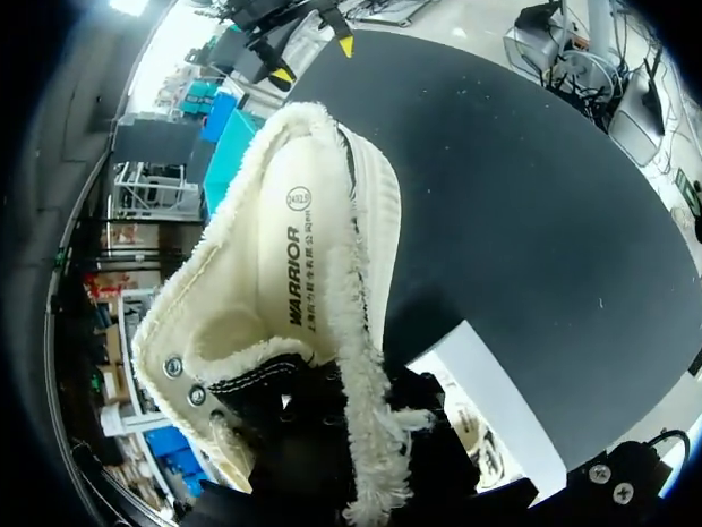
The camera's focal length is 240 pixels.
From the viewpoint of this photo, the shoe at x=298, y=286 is 4.2 in away.
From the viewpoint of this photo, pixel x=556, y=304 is 9.1 in away.
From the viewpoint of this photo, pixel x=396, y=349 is 15.6 in away.
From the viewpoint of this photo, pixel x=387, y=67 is 15.6 in away.
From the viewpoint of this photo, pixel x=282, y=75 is 39.7 in away.
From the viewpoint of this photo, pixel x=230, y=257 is 4.0 in away.
